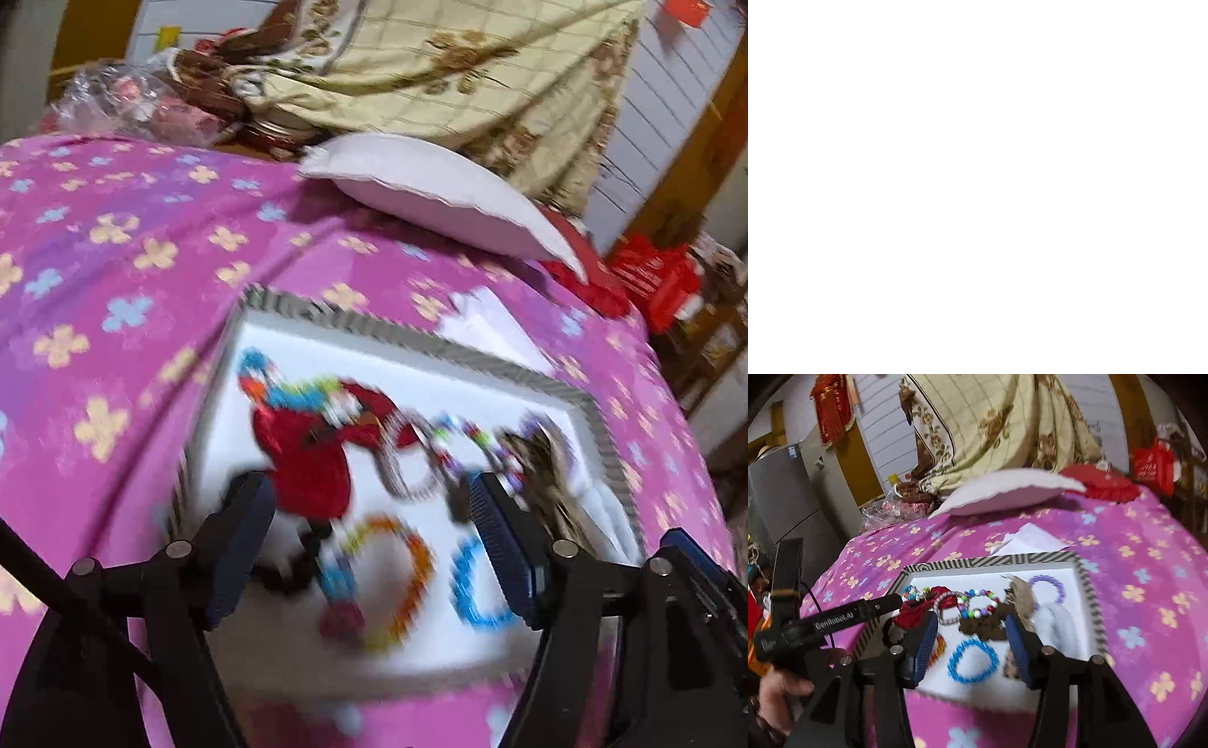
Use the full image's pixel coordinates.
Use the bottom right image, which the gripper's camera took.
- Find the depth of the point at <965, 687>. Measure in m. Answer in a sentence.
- Relative to the camera, the point at <965, 687> sits at a depth of 0.174 m.
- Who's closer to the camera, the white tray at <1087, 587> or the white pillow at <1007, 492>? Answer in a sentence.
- Of the white tray at <1087, 587> and the white pillow at <1007, 492>, the one in front from the camera's view is the white tray.
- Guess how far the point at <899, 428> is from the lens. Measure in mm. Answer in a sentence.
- The depth of the point at <899, 428> is 799 mm.
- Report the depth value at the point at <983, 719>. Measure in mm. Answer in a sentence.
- The distance from the camera to the point at <983, 719> is 138 mm.
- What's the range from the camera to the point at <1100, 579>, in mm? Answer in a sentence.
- The point at <1100, 579> appears at a camera distance of 228 mm.
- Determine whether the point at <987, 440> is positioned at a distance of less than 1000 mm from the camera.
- Yep
